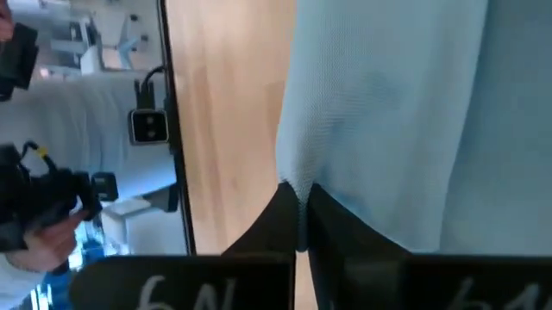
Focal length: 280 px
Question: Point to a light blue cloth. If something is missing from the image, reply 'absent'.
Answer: x=298, y=191

